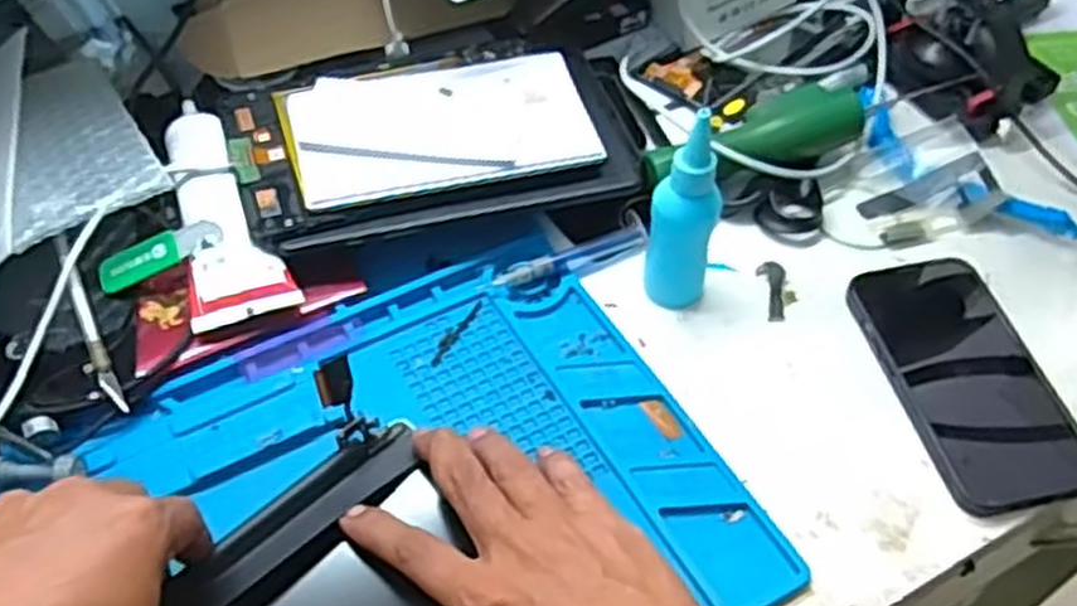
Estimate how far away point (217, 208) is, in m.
0.531
